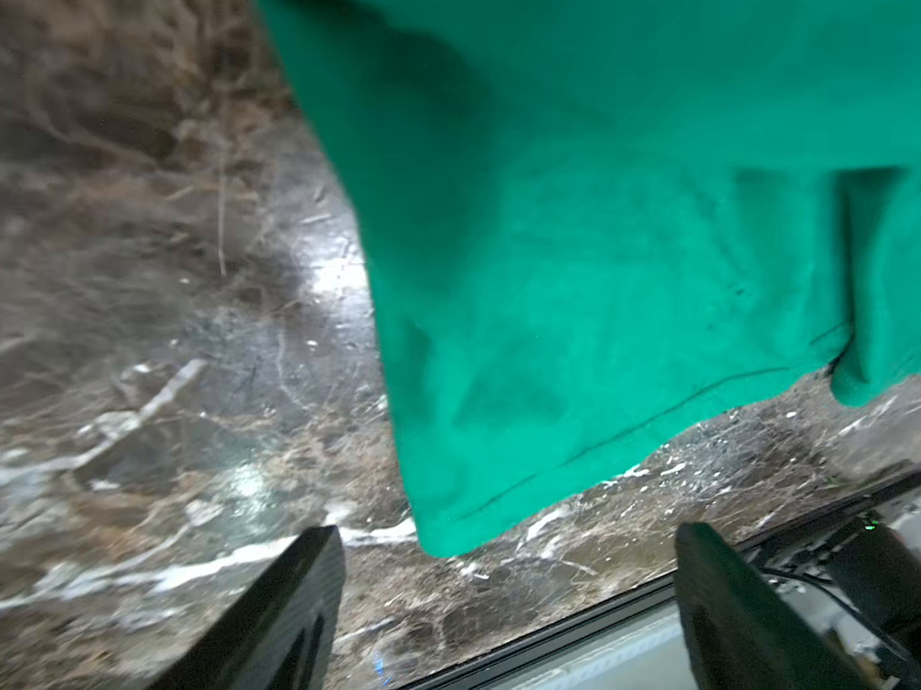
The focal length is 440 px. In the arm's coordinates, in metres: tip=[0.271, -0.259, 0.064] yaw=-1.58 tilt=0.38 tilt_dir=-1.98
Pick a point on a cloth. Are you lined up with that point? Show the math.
Cloth: pixel (653, 229)
Spot straight below the gripper: (453, 394)
Offset right in the picture ≈ 0.058 m
Offset up in the picture ≈ 0.041 m
Picture right, in the arm's axes = (cos(yaw), sin(yaw)) = (cos(-1.58), sin(-1.58)) = (-0.009, -1.000)
Picture up, in the arm's axes = (-sin(yaw), cos(yaw)) = (1.000, -0.009)
Move = offset right × picture right + offset up × picture up = 0.058 × (-0.009, -1.000) + 0.041 × (1.000, -0.009) = (0.040, -0.058) m
New position = tip + move = (0.271, -0.259) + (0.040, -0.058) = (0.311, -0.317) m
Length of the move = √(0.040² + (-0.058)²) = 0.070 m
Lined up (within 0.02 m)? 0.070 ≥ 0.02, so no
